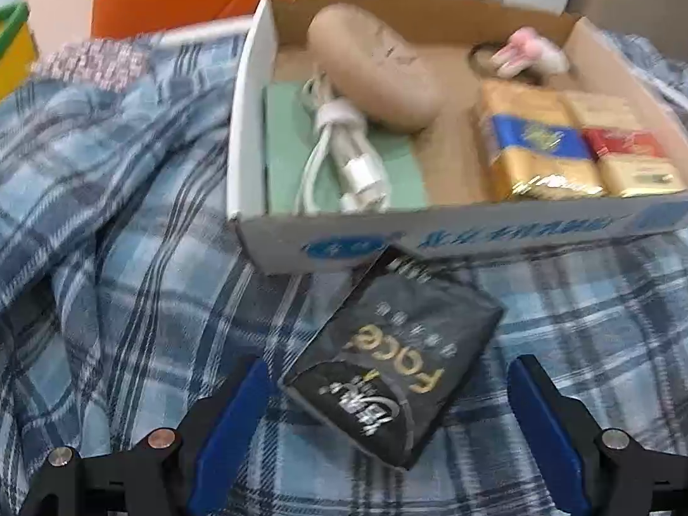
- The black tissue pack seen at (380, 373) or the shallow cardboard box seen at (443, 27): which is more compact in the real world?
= black tissue pack
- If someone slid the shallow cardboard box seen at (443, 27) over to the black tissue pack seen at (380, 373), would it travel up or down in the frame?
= down
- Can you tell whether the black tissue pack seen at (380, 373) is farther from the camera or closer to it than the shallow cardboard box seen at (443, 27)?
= closer
